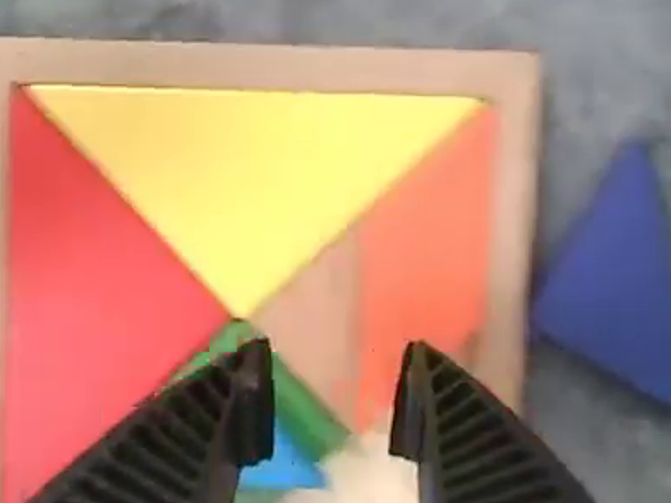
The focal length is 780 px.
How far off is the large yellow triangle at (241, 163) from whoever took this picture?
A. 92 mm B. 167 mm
B
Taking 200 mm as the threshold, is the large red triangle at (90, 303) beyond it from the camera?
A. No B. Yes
A
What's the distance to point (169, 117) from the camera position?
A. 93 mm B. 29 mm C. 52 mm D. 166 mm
D
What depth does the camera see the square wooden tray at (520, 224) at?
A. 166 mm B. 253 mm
A
